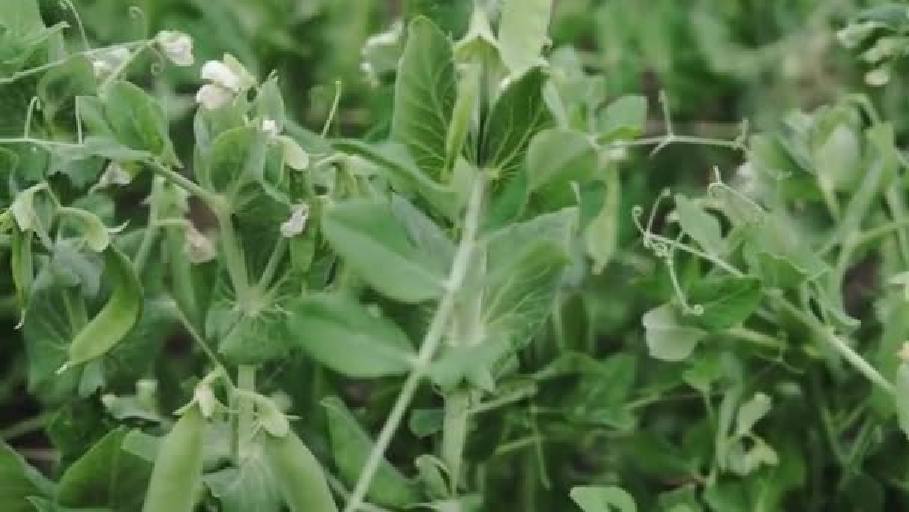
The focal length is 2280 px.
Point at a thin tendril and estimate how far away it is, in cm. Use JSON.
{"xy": [334, 108], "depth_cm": 93.7}
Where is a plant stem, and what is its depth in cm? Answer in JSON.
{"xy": [839, 346], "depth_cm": 96.0}
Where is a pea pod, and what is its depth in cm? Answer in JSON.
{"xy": [111, 312], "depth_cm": 90.9}
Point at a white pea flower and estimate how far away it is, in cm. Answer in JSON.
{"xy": [223, 81], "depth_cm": 91.0}
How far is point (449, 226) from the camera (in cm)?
88.1
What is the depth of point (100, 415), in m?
0.99
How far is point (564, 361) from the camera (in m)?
1.04
